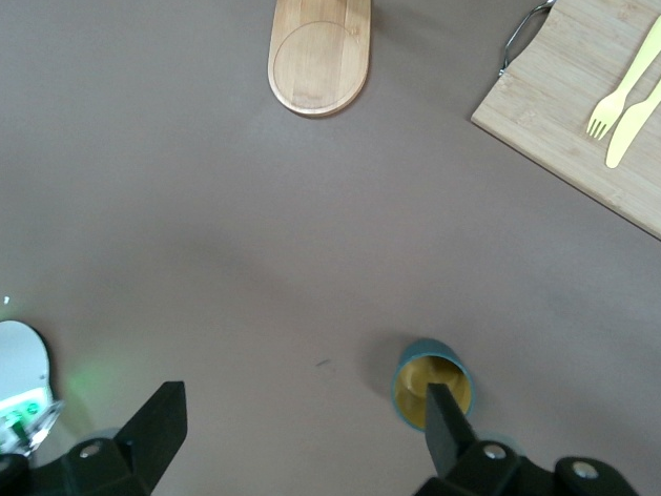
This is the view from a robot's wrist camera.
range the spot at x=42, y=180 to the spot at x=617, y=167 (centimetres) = 80.4
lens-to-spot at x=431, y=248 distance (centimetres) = 51.2
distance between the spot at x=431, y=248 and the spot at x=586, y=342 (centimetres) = 20.8
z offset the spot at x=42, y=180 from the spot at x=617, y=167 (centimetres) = 18.5
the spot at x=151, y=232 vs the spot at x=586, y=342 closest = spot at x=586, y=342
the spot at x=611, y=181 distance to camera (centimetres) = 45.9
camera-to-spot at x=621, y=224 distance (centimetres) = 46.8
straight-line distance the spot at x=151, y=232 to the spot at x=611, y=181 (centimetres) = 59.9
